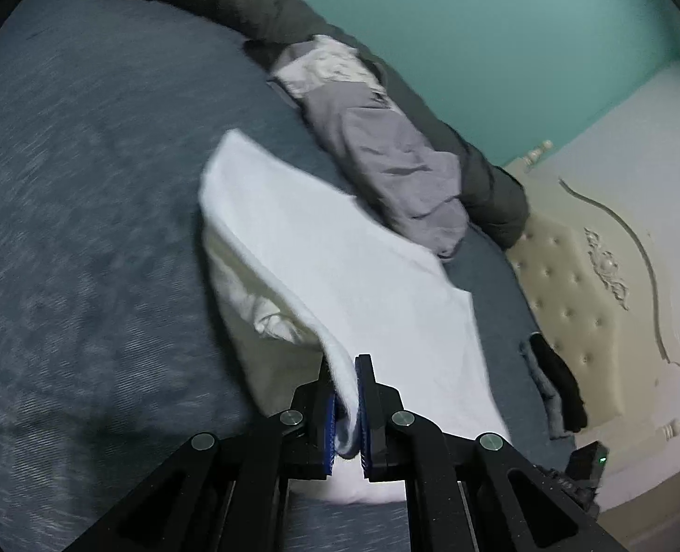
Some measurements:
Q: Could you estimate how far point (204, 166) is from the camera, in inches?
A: 9.0 inches
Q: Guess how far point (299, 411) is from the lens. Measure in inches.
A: 3.2 inches
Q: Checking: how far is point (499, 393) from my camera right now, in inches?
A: 17.0 inches
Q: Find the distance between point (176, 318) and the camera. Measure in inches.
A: 6.0 inches
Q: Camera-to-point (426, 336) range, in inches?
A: 13.2 inches
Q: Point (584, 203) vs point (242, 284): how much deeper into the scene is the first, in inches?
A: 27.4 inches
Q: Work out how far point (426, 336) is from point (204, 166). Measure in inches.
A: 12.1 inches
